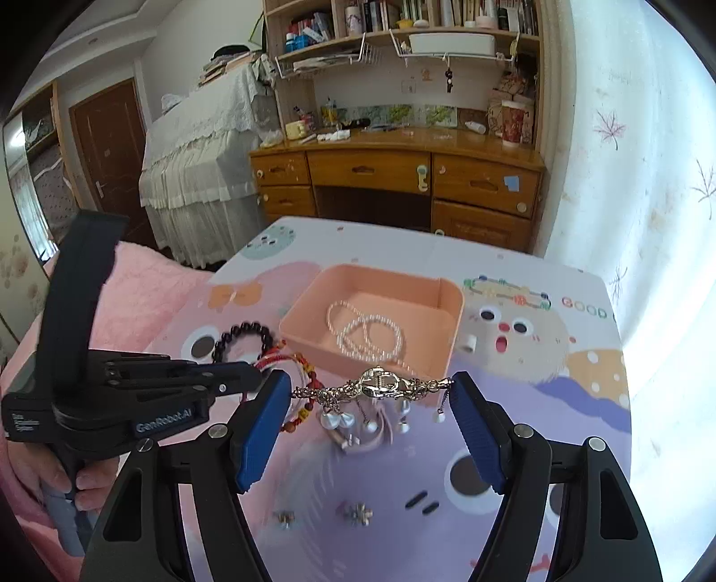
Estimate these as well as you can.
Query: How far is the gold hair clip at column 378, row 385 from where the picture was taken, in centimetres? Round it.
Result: Looks like 12 centimetres.
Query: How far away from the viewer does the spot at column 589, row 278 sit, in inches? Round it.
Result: 14 inches.
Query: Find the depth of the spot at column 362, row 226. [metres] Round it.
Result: I'd estimate 0.52 metres.
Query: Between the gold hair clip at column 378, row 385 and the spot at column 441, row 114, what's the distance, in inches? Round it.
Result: Somewhere around 55 inches.
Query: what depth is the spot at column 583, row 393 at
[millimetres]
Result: The camera is 230 millimetres from the spot at column 583, row 393.
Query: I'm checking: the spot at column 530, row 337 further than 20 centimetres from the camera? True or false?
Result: true
